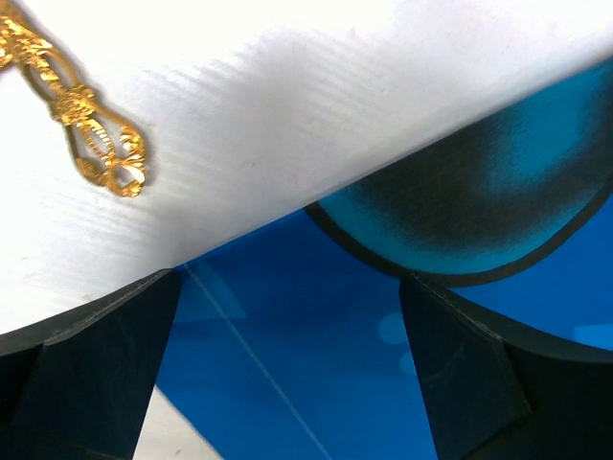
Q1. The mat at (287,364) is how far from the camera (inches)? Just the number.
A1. 6.6

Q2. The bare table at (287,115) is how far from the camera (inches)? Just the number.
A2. 5.2

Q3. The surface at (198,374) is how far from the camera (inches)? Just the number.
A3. 6.5

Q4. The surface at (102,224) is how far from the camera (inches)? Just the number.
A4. 5.5

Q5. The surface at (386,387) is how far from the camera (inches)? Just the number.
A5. 7.0

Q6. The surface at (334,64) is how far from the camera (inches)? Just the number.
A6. 5.1

